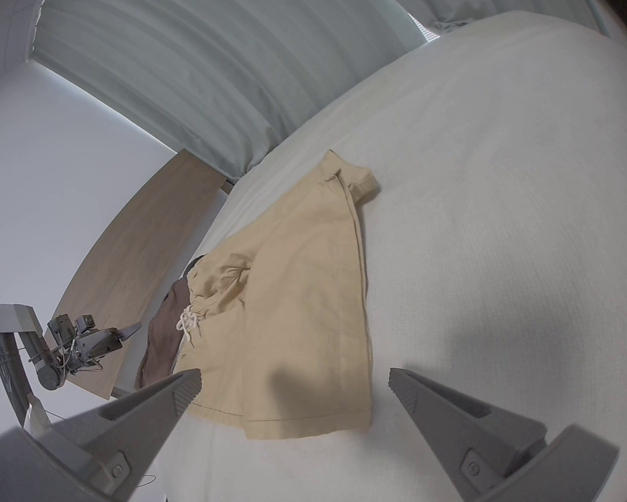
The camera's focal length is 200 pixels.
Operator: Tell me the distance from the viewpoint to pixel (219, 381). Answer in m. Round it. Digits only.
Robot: 0.22
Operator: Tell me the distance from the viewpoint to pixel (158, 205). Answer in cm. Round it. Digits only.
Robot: 96
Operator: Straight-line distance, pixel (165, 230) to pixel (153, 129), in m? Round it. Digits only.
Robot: 0.78
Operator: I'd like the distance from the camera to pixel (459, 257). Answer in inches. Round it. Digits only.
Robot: 5
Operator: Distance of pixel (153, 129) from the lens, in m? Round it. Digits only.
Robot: 1.02
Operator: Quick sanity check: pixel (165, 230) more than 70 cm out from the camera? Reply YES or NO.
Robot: YES
